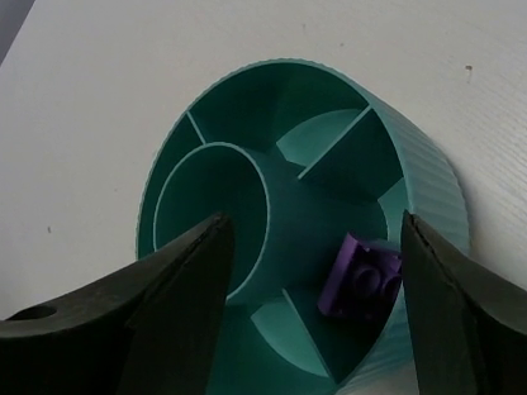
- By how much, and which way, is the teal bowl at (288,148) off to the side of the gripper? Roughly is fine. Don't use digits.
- Two centimetres left.
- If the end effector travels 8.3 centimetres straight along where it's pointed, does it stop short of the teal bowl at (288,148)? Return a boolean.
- True
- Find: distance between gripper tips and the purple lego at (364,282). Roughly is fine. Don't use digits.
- Six centimetres.
